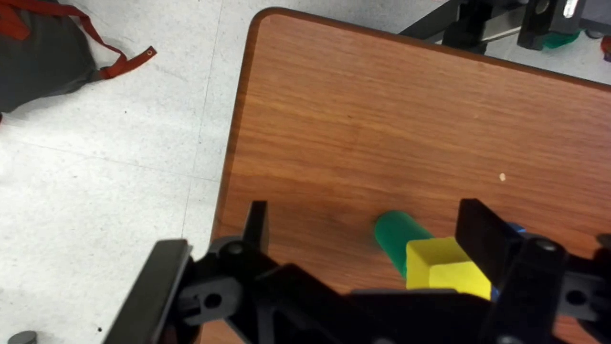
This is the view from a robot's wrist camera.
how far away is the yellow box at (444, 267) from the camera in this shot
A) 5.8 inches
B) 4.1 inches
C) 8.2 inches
A
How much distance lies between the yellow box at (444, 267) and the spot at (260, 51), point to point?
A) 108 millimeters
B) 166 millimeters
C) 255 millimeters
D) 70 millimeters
B
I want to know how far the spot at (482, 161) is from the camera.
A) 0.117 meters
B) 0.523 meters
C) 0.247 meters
C
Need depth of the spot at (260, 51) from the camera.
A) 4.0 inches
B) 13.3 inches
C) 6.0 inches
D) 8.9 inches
D
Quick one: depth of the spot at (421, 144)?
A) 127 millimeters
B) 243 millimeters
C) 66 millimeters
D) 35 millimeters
B
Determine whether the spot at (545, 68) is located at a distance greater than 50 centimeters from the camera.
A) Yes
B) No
A
